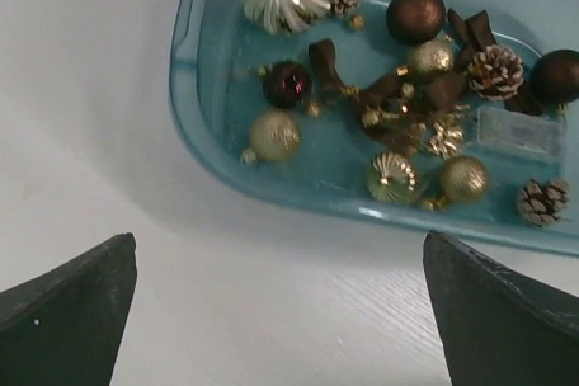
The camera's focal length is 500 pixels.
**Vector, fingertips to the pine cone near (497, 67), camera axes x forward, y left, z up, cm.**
(25.4, -17.4, 10.8)

